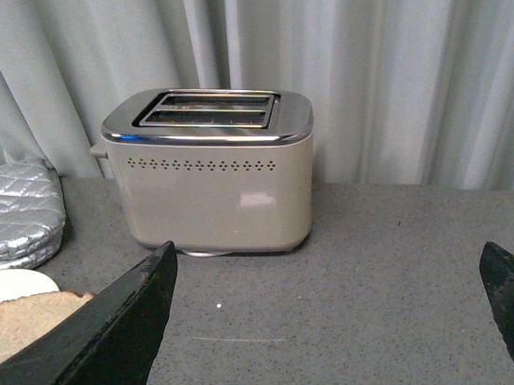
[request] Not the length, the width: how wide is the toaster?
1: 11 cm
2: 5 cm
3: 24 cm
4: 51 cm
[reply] 3
